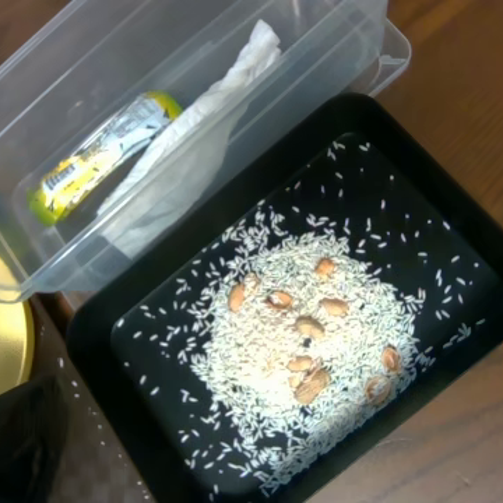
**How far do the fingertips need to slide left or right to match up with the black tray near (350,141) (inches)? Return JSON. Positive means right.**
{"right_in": 1.8}

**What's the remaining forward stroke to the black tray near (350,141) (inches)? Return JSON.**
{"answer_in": 10.7}

